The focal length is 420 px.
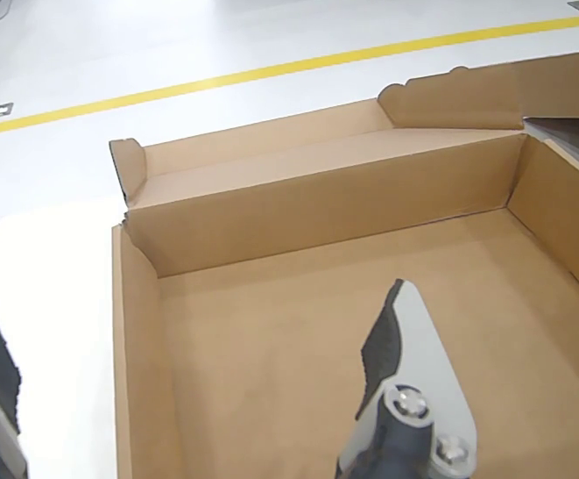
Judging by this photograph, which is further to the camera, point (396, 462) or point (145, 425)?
point (145, 425)

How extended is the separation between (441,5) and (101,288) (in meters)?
2.67

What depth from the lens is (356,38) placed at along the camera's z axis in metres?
2.27

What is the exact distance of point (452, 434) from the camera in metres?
0.09

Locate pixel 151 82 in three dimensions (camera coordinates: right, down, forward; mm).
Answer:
(-669, -783, 2015)

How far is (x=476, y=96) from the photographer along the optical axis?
408 mm

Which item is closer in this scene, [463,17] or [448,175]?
[448,175]

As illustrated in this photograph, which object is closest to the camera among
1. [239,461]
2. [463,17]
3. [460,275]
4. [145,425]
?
[145,425]

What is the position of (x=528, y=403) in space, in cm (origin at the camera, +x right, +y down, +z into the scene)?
(13.9, 9.7, 27.9)

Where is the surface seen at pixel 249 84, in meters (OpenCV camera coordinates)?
(-0.183, -0.713, 1.982)

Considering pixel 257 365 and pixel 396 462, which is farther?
pixel 257 365

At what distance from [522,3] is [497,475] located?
9.287ft

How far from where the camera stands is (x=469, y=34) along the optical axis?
226.1 centimetres

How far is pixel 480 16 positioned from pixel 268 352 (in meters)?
2.59

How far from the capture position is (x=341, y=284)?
0.34 metres

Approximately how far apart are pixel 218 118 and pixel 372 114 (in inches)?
52.48

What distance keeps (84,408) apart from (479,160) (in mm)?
343

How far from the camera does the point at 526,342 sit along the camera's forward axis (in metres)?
0.31

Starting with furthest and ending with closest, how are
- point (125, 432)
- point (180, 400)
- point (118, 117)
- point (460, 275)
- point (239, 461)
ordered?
point (118, 117) > point (460, 275) > point (180, 400) > point (239, 461) > point (125, 432)

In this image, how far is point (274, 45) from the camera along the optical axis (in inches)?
88.50

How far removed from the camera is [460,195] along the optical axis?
0.37 meters

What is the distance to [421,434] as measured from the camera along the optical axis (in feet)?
0.28

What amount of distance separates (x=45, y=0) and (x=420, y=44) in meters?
2.76
